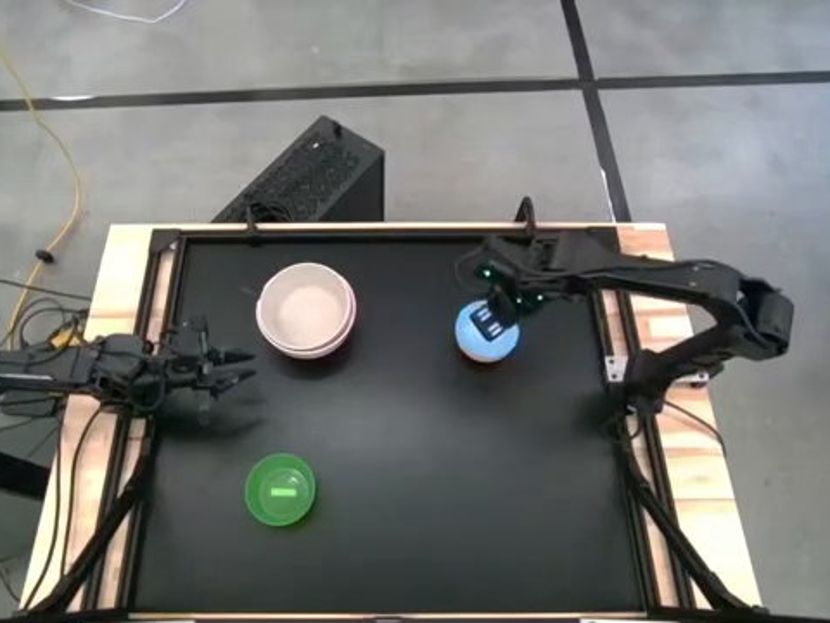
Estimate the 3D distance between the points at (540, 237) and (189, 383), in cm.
58.6
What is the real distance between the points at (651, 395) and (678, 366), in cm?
10.0
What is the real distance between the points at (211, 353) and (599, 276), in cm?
60.8
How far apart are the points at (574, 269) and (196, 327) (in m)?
0.60
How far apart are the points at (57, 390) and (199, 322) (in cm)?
26.7
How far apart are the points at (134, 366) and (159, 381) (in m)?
0.09
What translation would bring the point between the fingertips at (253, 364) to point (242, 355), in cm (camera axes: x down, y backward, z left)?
-1.5, 0.2, 1.7
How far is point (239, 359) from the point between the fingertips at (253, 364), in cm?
2.6
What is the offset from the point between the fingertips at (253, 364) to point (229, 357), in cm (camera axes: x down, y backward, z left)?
-1.2, 0.2, 4.0
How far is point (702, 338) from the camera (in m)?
0.78
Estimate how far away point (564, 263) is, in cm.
72.5
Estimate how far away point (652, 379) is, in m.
0.88
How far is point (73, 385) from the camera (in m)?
0.85
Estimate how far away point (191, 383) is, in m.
0.88
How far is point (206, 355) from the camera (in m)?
0.92
